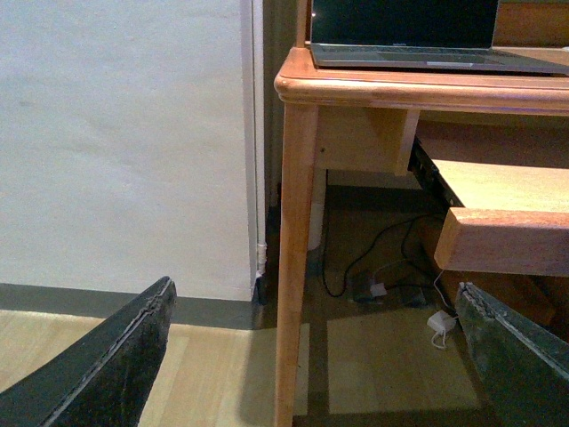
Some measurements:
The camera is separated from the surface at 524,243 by 10.1 inches.
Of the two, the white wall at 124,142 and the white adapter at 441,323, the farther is the white adapter.
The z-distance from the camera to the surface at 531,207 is 11.9 inches.
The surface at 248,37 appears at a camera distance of 25.5 inches.
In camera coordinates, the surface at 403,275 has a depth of 48.0 inches.
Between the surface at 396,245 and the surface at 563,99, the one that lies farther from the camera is the surface at 396,245.
